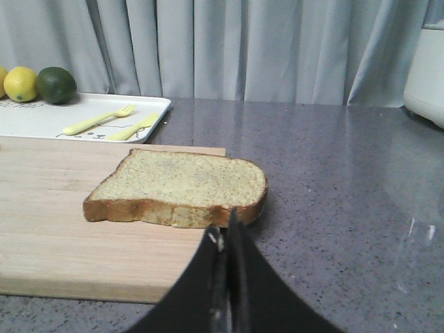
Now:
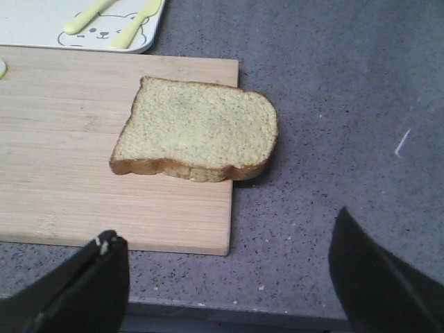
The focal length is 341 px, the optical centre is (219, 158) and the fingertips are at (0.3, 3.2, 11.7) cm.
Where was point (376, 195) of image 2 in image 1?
[382, 252]
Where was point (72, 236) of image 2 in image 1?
[19, 275]
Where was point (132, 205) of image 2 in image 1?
[102, 247]
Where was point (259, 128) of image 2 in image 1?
[247, 182]
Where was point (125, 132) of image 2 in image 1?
[107, 182]
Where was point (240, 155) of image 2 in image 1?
[228, 198]
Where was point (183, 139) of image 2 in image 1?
[167, 187]
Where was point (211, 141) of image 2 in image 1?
[197, 188]
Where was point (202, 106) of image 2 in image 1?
[189, 166]
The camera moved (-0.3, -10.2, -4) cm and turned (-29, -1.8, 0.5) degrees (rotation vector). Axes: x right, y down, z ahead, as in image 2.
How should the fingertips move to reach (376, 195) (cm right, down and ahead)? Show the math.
Same point in image 1: (382, 252)
Lens distortion: small
Without the rotation = (382, 252) rotated by (29, 1.8, -0.5) degrees = (394, 74)
Shift in y = 74 - 195 = -121 px
Pixels from centre = 74 - 158 = -84 px
Depth = (focal length * move down - pixels from centre * move ahead) / shift = (341 * (-10.2) - (-84) * (-4)) / (-121) = (-3478.2 - 336) / (-121) = -3814.2 / (-121) = 31.5 cm
Right of the camera: about 14.4 cm
Down from the camera: about 3.4 cm
Offset = (right, down, depth) - fingertips = (14.4, 3.4, 31.5) - (0.3, 3.2, 11.7) = (14.1, 0.2, 19.8) cm
Is that point where the fingertips would close? no
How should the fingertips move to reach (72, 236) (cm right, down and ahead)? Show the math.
Same point in image 1: (19, 275)
Lens distortion: small
Without the rotation = (19, 275) rotated by (29, 1.8, -0.5) degrees = (41, 99)
Shift in y = 99 - 236 = -137 px
Pixels from centre = 99 - 158 = -59 px
Depth = (focal length * move down - pixels from centre * move ahead) / shift = (341 * (-10.2) - (-59) * (-4)) / (-137) = (-3478.2 - 236) / (-137) = -3714.2 / (-137) = 27.1 cm
Right of the camera = (x - centre x) * depth / focal length = (72 - 219) * 27.1 / 341 = -11.7 cm
Down from the camera = (y - centre y) * depth / focal length = (236 - 158) * 27.1 / 341 = 6.2 cm
Offset = (right, down, depth) - fingertips = (-11.7, 6.2, 27.1) - (0.3, 3.2, 11.7) = (-12.0, 3.0, 15.4) cm
Is that point where the fingertips would close? no
